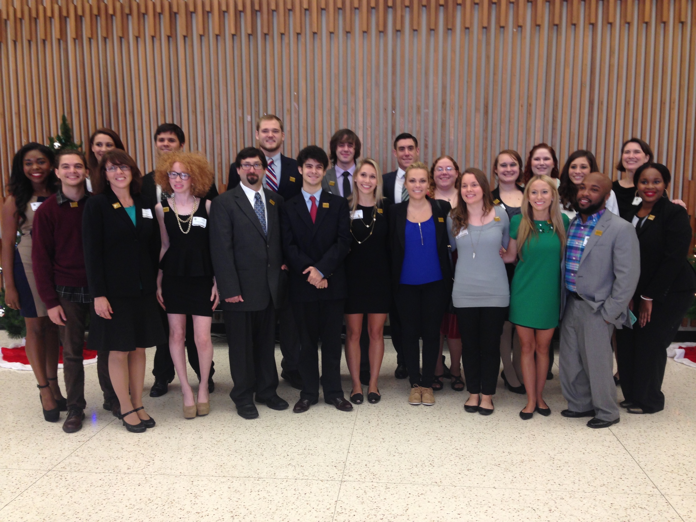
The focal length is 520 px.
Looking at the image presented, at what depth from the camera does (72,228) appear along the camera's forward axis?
3.15 m

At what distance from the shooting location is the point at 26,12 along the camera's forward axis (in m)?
5.48

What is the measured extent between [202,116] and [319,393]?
3338mm

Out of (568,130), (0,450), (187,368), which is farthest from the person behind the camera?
(568,130)

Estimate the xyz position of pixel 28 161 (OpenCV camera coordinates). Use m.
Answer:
(-1.99, -0.62, 3.23)

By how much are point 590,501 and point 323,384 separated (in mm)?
1794

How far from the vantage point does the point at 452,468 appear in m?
2.70

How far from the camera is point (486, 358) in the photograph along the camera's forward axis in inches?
133

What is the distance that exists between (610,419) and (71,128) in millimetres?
5502

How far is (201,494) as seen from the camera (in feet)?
8.07

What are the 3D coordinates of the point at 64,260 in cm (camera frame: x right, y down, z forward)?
(-172, -1, 316)

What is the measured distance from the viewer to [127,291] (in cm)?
305

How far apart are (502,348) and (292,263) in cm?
169

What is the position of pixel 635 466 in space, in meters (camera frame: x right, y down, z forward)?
(1.50, 1.07, 2.71)

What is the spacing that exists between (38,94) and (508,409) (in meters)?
5.65

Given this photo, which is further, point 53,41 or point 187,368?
point 53,41

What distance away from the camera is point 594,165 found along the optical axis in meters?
3.66

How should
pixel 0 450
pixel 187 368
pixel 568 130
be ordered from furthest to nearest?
pixel 568 130 > pixel 187 368 > pixel 0 450

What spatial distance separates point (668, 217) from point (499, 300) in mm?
1195

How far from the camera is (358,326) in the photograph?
11.7ft

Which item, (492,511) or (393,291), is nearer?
(492,511)

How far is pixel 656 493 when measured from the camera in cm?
246
